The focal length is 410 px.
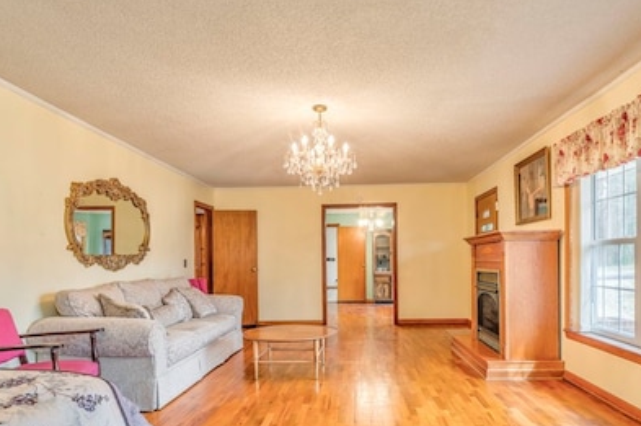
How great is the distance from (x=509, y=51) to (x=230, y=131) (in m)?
2.60

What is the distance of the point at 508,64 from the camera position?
276 centimetres

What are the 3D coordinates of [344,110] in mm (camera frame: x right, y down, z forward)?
(230, -846, 3616)

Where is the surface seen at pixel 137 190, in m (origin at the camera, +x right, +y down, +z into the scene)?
(-2.09, -0.22, 5.01)

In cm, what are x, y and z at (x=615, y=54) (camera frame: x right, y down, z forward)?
(189, -99, 261)

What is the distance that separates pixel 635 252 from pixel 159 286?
463cm

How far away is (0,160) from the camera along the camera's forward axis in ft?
10.6

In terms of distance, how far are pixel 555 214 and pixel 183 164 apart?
14.6ft

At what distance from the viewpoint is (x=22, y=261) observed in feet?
10.9

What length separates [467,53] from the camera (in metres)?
2.62

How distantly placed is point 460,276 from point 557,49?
4.81 m

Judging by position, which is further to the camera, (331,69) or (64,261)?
(64,261)

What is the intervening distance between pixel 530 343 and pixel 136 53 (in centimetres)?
393

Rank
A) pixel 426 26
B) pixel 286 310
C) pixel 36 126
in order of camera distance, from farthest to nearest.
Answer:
pixel 286 310, pixel 36 126, pixel 426 26

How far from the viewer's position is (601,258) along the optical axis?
334 centimetres

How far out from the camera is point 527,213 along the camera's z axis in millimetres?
4460

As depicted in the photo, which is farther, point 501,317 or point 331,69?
point 501,317

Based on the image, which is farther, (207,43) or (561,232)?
(561,232)

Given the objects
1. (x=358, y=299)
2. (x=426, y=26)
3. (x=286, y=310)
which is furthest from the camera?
(x=358, y=299)

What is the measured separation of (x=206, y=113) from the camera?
373 centimetres

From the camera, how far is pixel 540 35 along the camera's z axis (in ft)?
7.87

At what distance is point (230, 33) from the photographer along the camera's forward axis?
2.48m

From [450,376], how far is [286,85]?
2.98 metres
